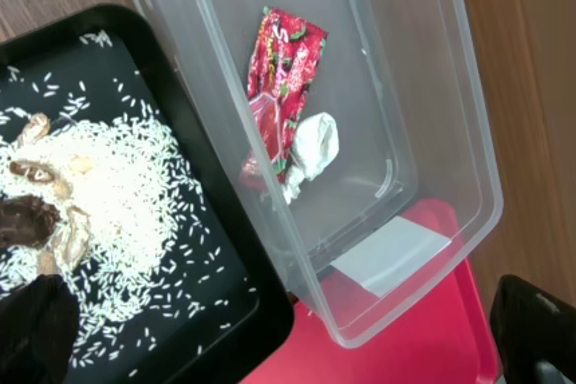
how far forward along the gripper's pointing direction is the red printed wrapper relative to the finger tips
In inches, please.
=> 10.4 inches
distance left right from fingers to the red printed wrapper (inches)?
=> 0.2 inches to the right
